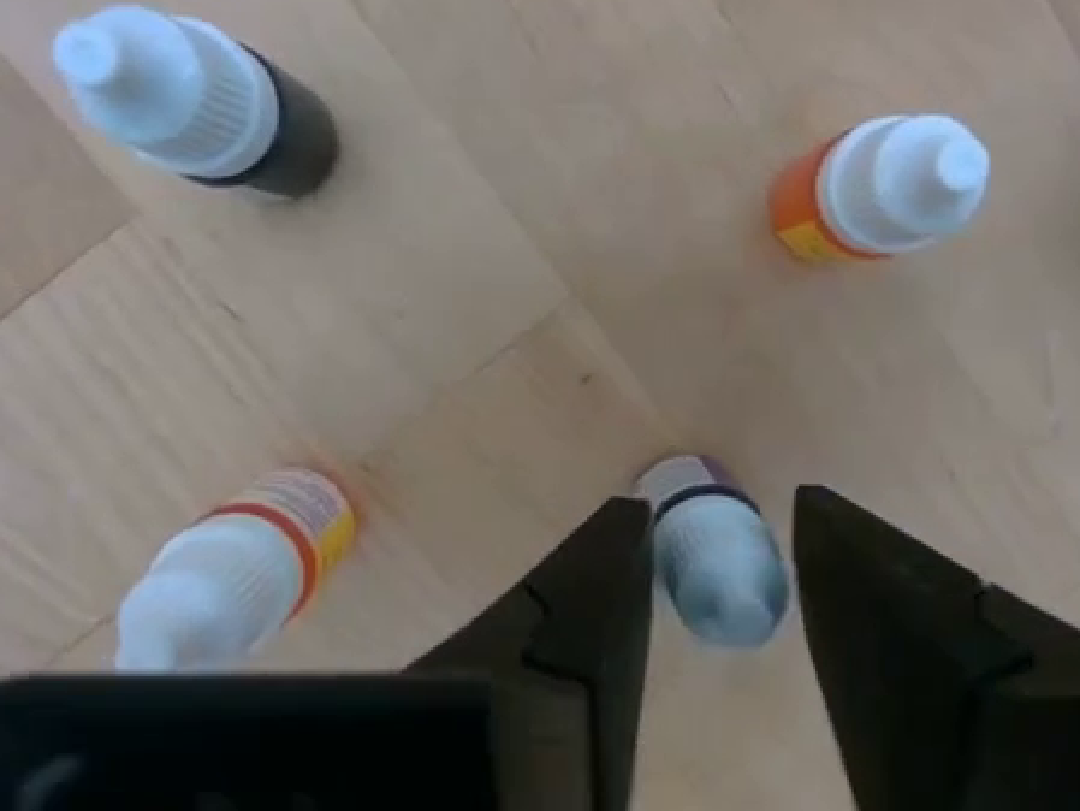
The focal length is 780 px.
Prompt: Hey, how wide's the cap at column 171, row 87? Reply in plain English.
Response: The estimated width of the cap at column 171, row 87 is 16 millimeters.

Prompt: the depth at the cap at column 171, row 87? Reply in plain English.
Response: The camera sees the cap at column 171, row 87 at a depth of 79 millimeters.

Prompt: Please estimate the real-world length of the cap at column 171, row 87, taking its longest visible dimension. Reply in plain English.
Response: From one end to the other, the cap at column 171, row 87 is roughly 24 millimeters.

